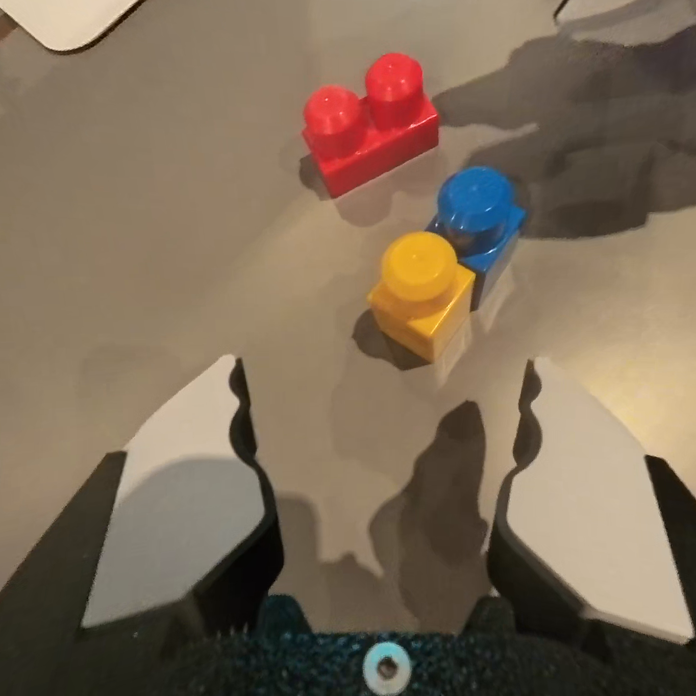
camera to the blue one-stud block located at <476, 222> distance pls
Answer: 147 mm.
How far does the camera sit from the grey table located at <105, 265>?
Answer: 250 mm.
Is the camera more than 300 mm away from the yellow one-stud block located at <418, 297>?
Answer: Nope.
